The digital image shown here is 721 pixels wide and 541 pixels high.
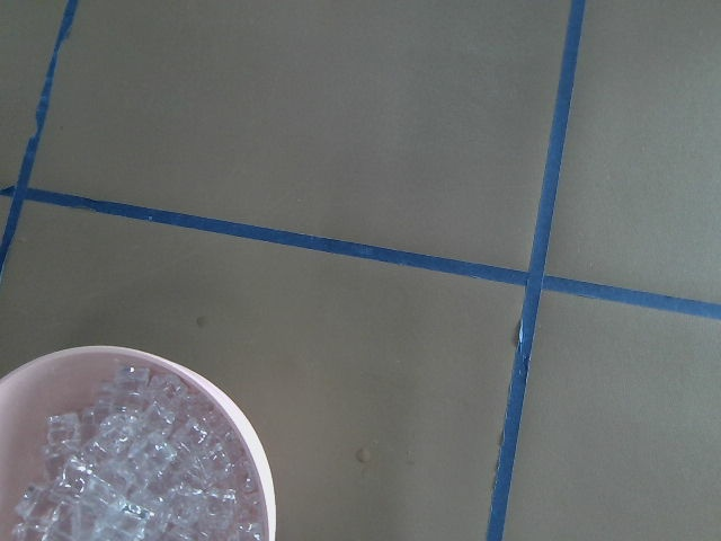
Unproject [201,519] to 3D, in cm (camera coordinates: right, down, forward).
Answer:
(-10.0, 15.6, 32.5)

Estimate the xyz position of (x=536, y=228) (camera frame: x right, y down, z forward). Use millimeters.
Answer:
(125, -29, 373)

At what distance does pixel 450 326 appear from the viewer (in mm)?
371

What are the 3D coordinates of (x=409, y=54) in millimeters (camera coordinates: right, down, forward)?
(37, -164, 399)

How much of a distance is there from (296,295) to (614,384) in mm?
230

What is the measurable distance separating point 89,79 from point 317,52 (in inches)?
7.42

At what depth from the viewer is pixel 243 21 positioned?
41.7 cm

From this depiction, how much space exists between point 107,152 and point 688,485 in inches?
19.11

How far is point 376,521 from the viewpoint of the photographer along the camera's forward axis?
1.177 feet

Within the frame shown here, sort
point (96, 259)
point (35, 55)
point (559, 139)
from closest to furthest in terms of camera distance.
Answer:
point (559, 139) < point (96, 259) < point (35, 55)

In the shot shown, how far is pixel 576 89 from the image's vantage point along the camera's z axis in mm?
383

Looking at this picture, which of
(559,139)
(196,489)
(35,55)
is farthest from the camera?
(35,55)

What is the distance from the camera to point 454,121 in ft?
1.276

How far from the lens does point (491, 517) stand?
352 mm

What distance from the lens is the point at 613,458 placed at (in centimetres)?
34.9

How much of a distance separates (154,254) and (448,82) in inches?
10.20

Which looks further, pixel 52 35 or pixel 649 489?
pixel 52 35

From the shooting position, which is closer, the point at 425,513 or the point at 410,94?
the point at 425,513

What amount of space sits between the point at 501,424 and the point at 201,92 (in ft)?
1.106

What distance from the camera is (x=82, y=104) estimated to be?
422 mm

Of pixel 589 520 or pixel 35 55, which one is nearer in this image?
pixel 589 520

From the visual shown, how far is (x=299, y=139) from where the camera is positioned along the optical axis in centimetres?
39.9

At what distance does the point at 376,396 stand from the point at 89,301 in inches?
9.11
